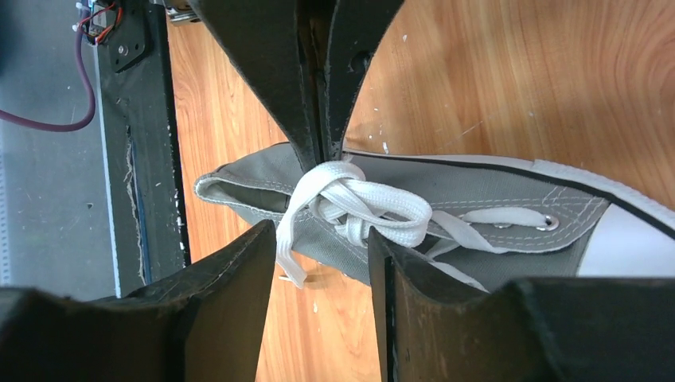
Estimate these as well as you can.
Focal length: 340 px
**Question:** Please tell me the depth of the spot at pixel (118, 286) as seen from the camera. Use a full sentence.
**Answer:** As far as I can tell, the spot at pixel (118, 286) is 0.386 m from the camera.

**Question:** In this picture, how far from the camera is the spot at pixel (439, 64)? Use a full sentence.
**Answer:** The spot at pixel (439, 64) sits 0.205 m from the camera.

**Question:** Which would the camera see as farther away: the knot at (351, 200) or the spot at pixel (81, 249)? Use a full sentence.
**Answer:** Of the knot at (351, 200) and the spot at pixel (81, 249), the camera is farther from the spot at pixel (81, 249).

**Question:** Give me the depth of the spot at pixel (385, 125). Use a full sentence.
**Answer:** The camera sees the spot at pixel (385, 125) at a depth of 0.223 m.

